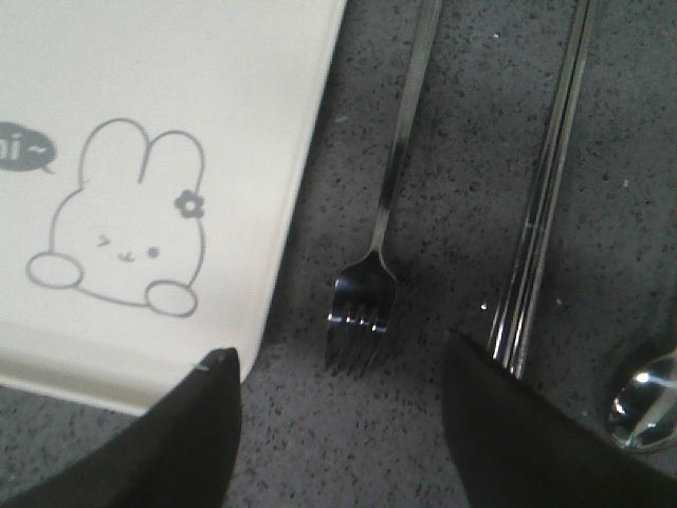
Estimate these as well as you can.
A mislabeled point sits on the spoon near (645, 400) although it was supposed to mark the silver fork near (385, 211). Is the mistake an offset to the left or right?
right

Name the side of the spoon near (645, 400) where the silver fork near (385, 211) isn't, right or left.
right

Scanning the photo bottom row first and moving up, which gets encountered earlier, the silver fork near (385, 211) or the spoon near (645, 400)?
the spoon

